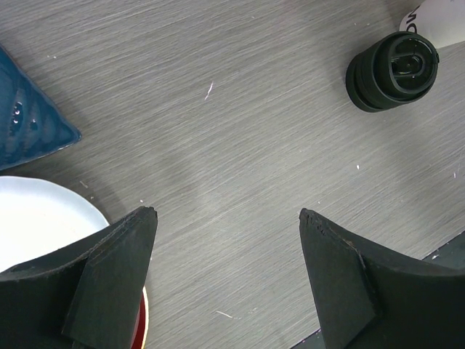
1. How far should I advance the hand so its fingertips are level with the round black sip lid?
23.1 centimetres
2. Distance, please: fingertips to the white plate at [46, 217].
25.2 centimetres
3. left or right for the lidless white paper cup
Right
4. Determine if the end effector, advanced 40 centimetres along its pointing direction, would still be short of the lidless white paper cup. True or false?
False
